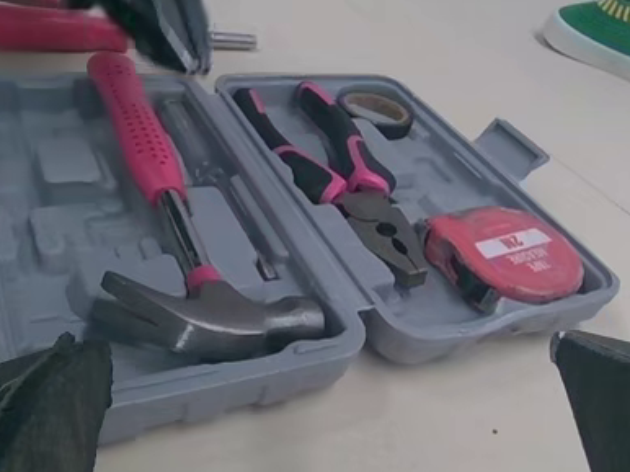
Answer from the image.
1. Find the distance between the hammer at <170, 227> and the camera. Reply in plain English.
Close to 0.241 m.
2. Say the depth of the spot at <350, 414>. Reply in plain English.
The camera is 0.212 m from the spot at <350, 414>.
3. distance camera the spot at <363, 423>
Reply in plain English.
That's 0.209 m.
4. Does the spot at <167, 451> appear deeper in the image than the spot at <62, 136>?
No.
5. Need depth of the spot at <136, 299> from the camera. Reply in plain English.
Depth: 0.195 m.
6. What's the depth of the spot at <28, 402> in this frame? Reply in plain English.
0.067 m from the camera.
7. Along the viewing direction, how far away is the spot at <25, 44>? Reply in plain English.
0.361 m, roughly.
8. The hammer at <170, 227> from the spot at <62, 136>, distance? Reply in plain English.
My estimate is 0.082 m.
